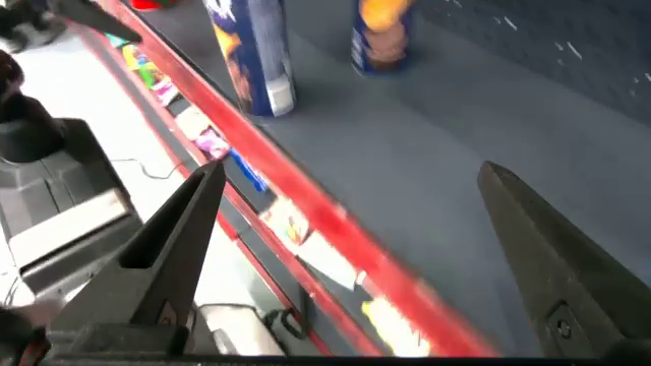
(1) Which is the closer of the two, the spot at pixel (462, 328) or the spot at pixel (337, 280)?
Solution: The spot at pixel (462, 328).
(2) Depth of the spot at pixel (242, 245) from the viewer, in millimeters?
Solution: 1189 mm.
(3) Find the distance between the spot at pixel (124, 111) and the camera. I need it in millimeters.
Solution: 1671 mm.
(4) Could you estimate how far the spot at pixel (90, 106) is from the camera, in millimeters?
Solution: 1725 mm.
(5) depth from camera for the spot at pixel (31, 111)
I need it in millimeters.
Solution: 468 mm.
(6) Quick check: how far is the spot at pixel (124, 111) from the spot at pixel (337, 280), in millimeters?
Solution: 1524 mm.
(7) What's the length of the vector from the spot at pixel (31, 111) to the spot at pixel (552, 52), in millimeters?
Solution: 666 mm.
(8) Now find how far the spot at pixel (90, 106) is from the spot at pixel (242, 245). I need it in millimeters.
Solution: 1223 mm.
